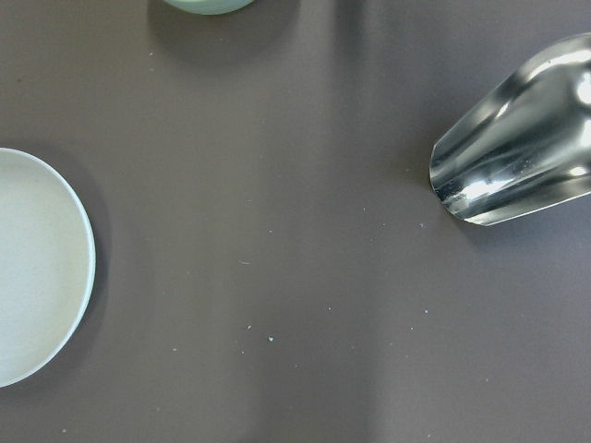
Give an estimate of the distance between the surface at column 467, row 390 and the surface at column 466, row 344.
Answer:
Best guess: 32 mm.
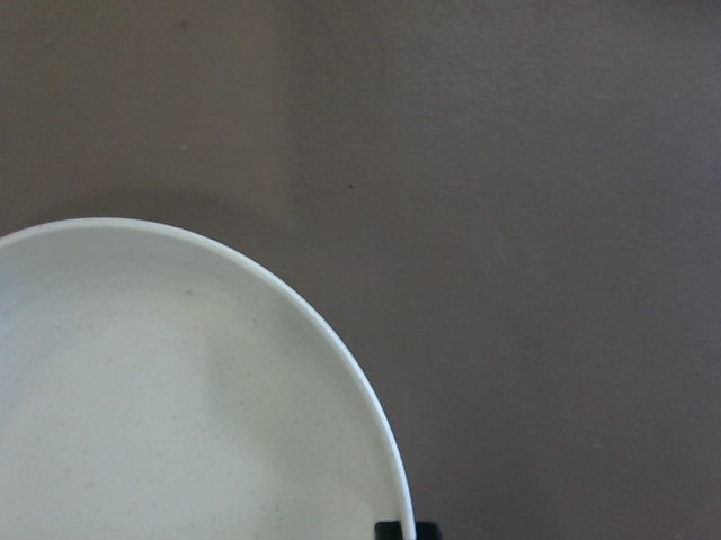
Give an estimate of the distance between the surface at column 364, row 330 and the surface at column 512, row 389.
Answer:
Best guess: 51 mm.
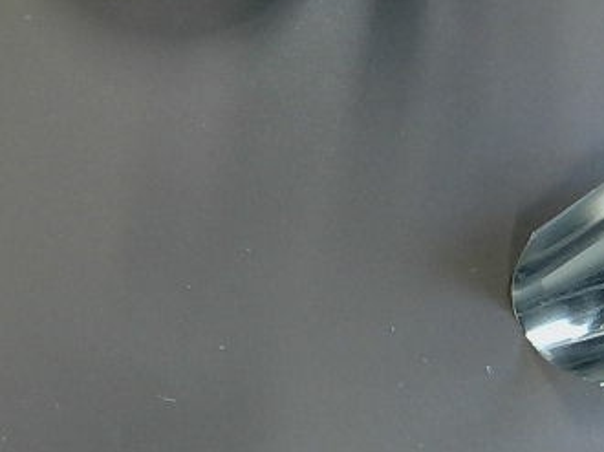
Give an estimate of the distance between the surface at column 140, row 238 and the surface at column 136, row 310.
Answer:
Best guess: 32 mm.
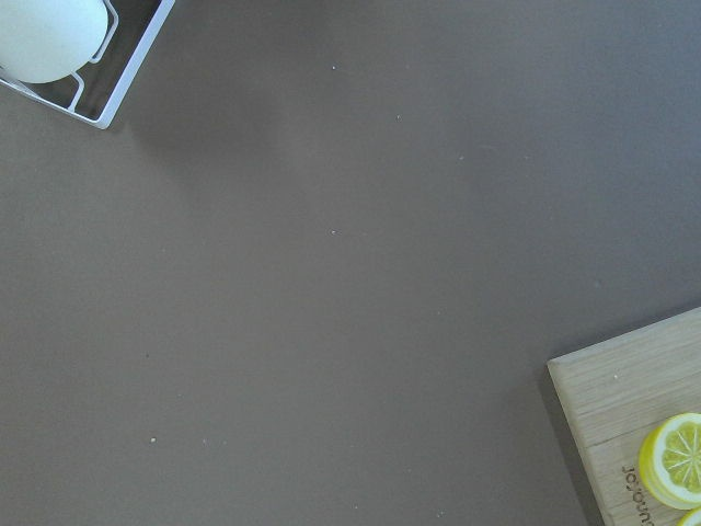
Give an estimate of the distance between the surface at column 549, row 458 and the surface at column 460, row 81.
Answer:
Best guess: 301 mm.
